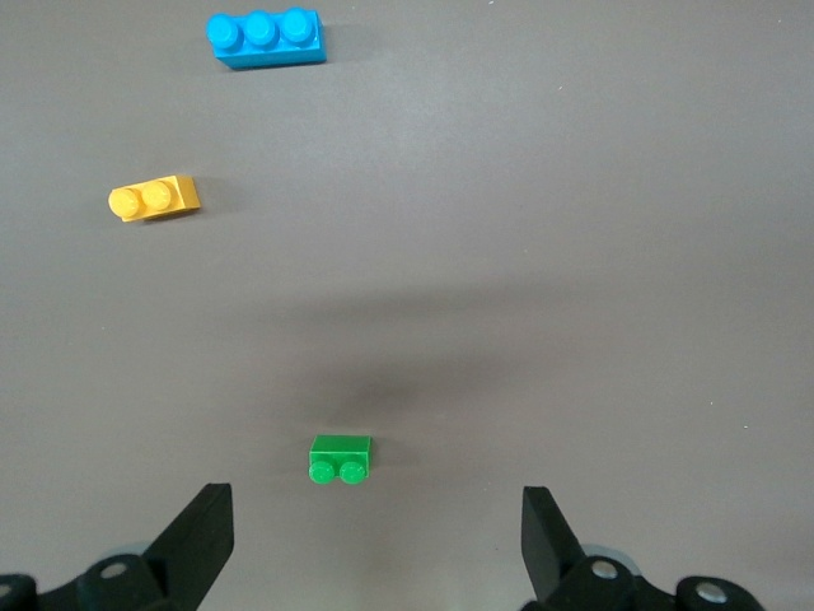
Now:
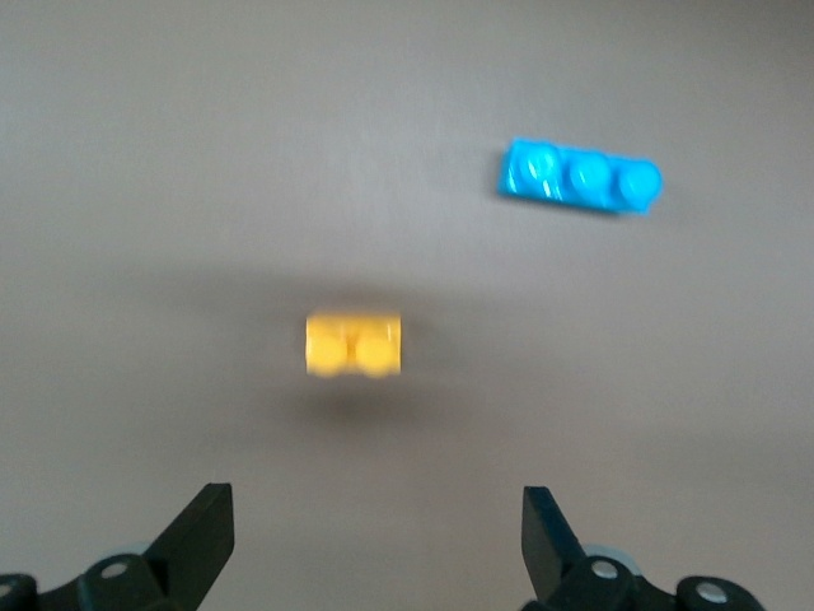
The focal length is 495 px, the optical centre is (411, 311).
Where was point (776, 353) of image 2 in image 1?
[486, 140]
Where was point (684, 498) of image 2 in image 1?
[453, 274]
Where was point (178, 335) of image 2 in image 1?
[45, 231]
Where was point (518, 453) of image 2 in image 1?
[312, 265]
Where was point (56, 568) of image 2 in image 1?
[22, 421]
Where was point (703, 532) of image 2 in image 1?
[478, 298]
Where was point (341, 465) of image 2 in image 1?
[188, 302]
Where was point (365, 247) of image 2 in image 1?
[150, 134]
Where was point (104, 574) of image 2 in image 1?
on the gripper
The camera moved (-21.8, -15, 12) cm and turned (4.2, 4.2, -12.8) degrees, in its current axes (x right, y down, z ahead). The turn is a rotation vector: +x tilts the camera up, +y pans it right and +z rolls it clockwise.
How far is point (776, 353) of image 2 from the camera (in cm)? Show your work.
Same point in image 1: (486, 140)
Lens distortion: small
Without the rotation = (486, 140) rotated by (-4.2, -4.2, 12.8) degrees = (479, 197)
Parallax in x = 479 − 776 = -297 px
Pixels from centre = 479 − 411 = 68 px
Depth = (focal length × move right − pixels from centre × move ahead) ÷ parallax = (495 × (-21.8) − 68 × 12) ÷ (-297) = (-10791 − 816) ÷ (-297) = -11607 ÷ (-297) = 39.1 cm
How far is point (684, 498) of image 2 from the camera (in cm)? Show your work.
Same point in image 1: (453, 274)
Lens distortion: small
Without the rotation = (453, 274) rotated by (-4.2, -4.2, 12.8) degrees = (420, 316)
Parallax in x = 420 − 684 = -264 px
Pixels from centre = 420 − 411 = 9 px
Depth = (focal length × move right − pixels from centre × move ahead) ÷ parallax = (495 × (-21.8) − 9 × 12) ÷ (-264) = (-10791 − 108) ÷ (-264) = -10899 ÷ (-264) = 41.3 cm
